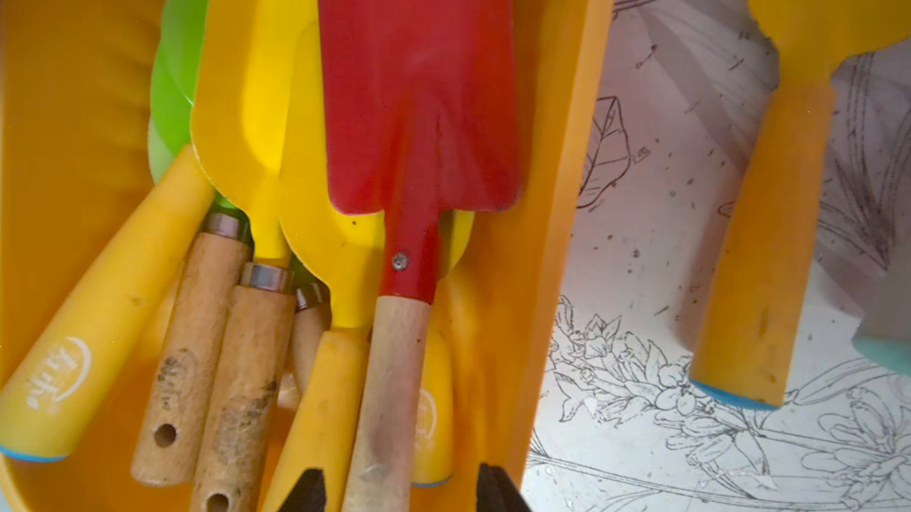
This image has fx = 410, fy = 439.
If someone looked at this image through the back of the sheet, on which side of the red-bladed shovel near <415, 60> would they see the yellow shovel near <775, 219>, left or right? Left.
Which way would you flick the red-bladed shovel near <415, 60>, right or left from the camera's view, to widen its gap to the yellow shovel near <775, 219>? Left.
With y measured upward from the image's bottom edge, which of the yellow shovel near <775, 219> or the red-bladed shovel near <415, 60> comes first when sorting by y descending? The red-bladed shovel.
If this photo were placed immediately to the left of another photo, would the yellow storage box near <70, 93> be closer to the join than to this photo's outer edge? No.
